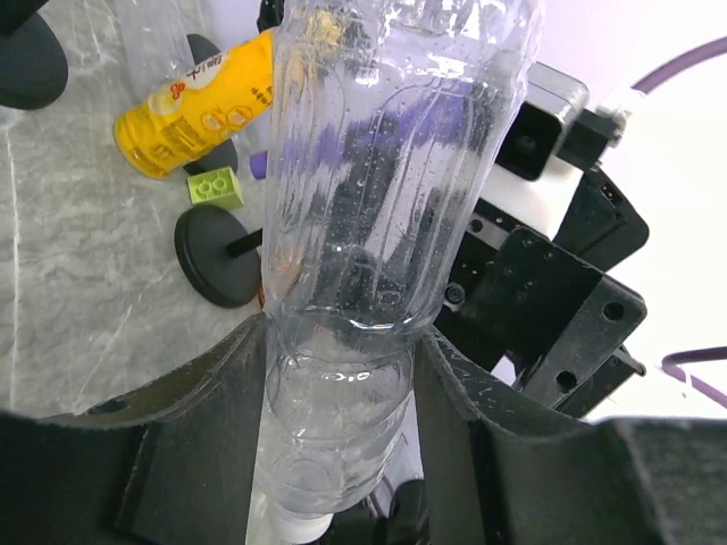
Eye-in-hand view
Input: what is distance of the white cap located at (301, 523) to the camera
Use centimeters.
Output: 17.9 cm.
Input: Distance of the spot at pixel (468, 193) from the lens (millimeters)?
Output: 116 mm.
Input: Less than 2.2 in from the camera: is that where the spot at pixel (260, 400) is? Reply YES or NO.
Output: NO.
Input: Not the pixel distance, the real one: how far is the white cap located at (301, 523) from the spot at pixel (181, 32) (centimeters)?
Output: 48.5 cm.
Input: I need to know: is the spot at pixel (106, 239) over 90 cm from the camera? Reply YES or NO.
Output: NO.
